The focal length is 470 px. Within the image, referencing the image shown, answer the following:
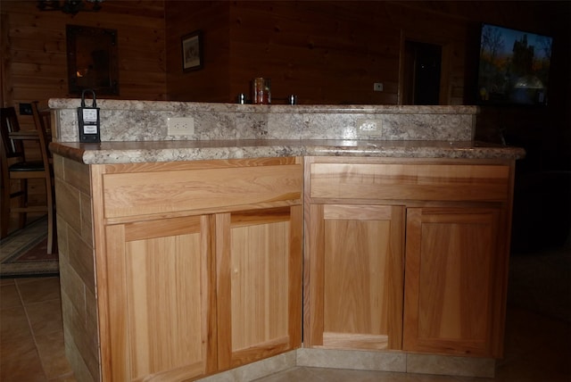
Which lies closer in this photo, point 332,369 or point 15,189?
point 332,369

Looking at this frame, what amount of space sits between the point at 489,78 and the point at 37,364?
6.40 metres

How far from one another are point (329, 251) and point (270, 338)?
0.41 m

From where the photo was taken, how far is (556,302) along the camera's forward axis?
2.71m

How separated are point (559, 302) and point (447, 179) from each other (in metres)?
1.52

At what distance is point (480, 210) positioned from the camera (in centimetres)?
179

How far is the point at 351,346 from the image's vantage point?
6.23 feet

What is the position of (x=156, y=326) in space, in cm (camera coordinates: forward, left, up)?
(156, 43, -45)

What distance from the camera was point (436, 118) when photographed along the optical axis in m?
2.21

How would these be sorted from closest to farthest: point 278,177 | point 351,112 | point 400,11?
point 278,177
point 351,112
point 400,11

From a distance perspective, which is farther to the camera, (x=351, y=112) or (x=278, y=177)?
(x=351, y=112)

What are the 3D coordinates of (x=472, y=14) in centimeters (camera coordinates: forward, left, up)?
(649, -256, 241)

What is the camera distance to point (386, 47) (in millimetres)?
5652

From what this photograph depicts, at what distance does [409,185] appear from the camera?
1.77 m

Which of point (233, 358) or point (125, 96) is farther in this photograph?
point (125, 96)

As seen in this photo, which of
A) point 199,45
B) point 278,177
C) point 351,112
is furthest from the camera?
point 199,45

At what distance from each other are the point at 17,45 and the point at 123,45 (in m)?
1.11

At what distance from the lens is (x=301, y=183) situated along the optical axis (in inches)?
70.5

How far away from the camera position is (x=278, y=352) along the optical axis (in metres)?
1.85

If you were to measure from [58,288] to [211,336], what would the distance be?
1.70 metres

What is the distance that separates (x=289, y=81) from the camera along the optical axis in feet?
16.0

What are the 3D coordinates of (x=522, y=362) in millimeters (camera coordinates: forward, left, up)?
(2029, -1015, -736)

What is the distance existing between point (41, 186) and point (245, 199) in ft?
14.7
